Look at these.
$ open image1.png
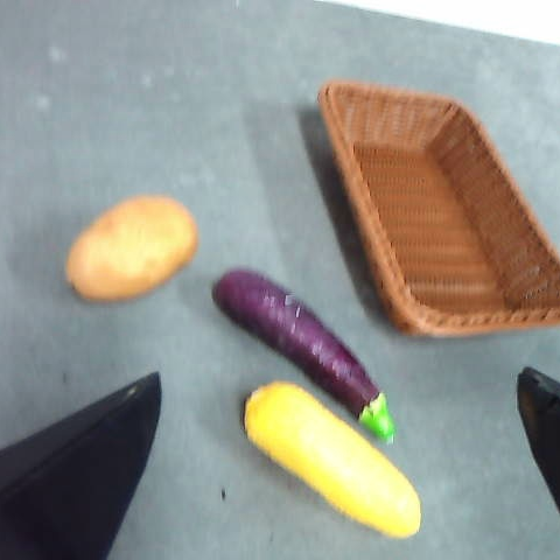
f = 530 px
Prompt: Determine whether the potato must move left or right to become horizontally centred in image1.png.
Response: right

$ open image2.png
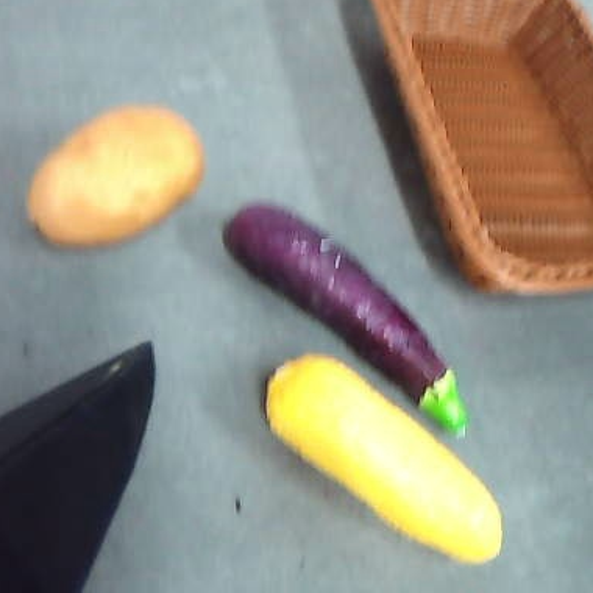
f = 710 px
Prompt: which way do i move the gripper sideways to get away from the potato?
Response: right

